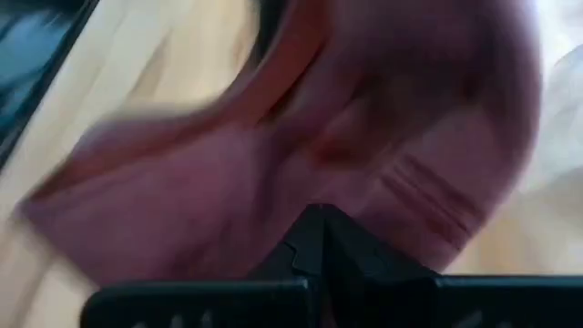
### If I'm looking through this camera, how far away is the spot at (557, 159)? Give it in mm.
282 mm

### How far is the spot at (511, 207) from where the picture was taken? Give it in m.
0.261 m

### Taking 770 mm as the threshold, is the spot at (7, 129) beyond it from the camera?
no

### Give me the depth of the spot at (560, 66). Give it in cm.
34.1 cm

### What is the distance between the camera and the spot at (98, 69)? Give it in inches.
14.6 in

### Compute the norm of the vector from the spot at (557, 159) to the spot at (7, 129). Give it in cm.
56.5 cm

